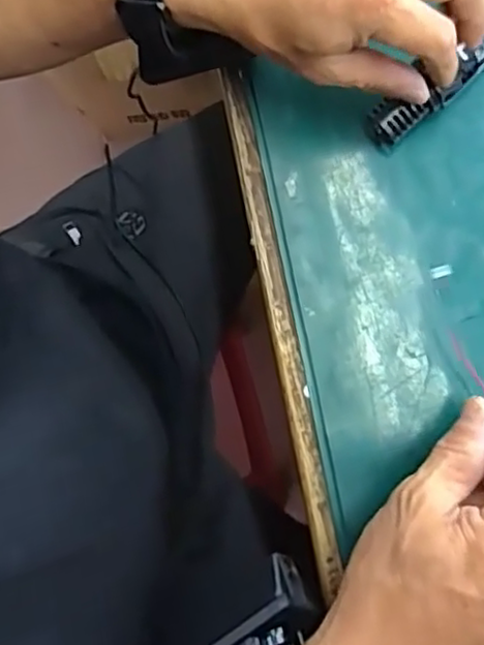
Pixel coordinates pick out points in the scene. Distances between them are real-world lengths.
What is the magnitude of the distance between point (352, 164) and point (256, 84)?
0.256 ft

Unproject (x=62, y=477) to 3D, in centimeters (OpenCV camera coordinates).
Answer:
(-8.2, 6.8, 35.3)

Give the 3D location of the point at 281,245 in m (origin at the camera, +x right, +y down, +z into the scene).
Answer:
(0.023, -0.045, 0.380)

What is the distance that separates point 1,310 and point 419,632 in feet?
0.841

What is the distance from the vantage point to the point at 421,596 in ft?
0.931

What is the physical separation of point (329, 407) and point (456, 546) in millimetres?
102

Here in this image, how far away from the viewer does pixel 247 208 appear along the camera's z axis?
15.09 inches

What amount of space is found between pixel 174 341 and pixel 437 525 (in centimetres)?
31.6

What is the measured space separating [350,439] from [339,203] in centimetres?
12.7

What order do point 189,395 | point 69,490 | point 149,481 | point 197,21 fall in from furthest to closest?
point 189,395
point 149,481
point 69,490
point 197,21

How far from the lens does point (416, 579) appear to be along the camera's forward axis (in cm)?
28.6

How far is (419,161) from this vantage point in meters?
0.373

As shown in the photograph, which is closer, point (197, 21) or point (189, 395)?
point (197, 21)

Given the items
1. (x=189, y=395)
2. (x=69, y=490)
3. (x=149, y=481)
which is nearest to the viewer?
(x=69, y=490)

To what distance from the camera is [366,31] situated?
29.5 centimetres

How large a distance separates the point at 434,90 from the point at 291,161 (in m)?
0.091

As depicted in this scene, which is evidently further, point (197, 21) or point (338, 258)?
point (338, 258)

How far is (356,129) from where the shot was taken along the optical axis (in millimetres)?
376

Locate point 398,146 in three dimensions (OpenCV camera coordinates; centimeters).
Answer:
(9.1, -10.3, 37.5)

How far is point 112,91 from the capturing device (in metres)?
1.069

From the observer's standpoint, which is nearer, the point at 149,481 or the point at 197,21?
the point at 197,21

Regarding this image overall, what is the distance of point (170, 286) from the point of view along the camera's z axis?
0.608m

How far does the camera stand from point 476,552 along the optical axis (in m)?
0.279
